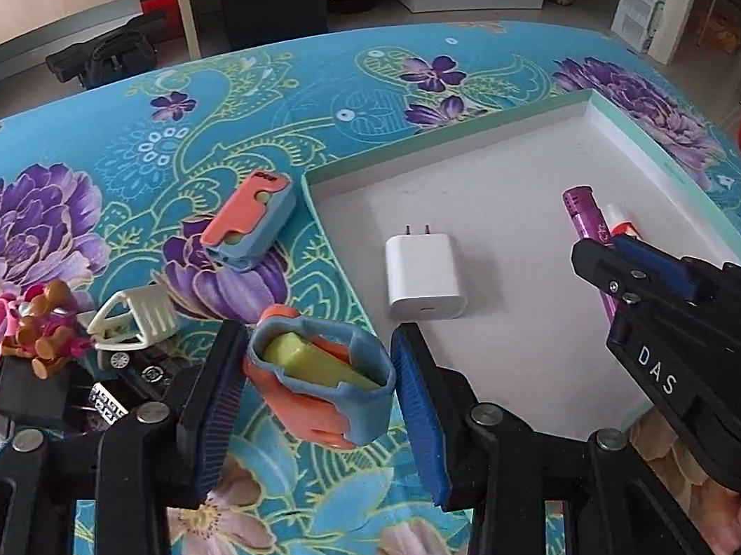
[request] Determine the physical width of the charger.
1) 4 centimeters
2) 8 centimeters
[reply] 1)
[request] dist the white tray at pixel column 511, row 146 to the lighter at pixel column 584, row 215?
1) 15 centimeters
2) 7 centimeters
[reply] 1)
